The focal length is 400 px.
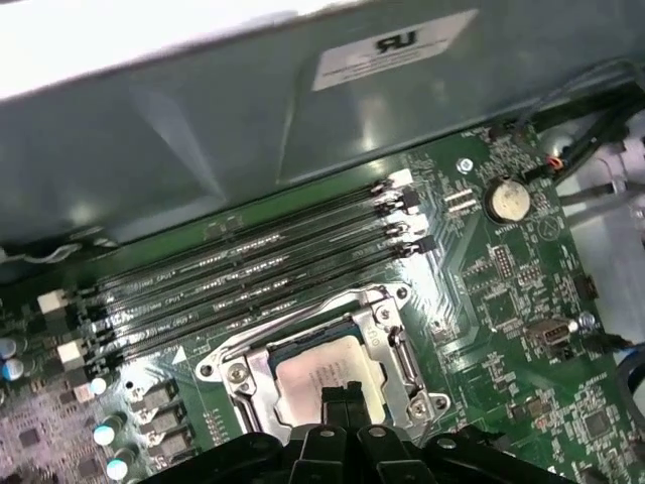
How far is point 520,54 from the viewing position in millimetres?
109

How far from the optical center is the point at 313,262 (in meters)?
0.181

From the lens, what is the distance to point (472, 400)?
7.53 inches

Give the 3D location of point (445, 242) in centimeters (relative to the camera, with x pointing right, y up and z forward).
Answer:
(6.0, 0.2, 19.2)

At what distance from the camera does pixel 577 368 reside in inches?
7.91

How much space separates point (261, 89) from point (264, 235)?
108 mm

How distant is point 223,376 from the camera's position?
0.172 metres

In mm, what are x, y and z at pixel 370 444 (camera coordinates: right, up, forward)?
(13, -51, 102)

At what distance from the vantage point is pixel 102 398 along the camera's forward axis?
16.7 cm

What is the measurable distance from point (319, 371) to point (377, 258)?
0.056m

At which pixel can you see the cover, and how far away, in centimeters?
(388, 333), 18.0 centimeters

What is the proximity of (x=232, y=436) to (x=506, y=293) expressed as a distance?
0.145m

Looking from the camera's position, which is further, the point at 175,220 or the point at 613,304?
the point at 613,304

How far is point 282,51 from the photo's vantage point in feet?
0.205

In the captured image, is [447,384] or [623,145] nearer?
[447,384]

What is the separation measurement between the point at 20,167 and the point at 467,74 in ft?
0.352

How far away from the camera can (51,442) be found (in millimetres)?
163

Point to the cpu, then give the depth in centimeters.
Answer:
(325, 374), 17.3 centimeters
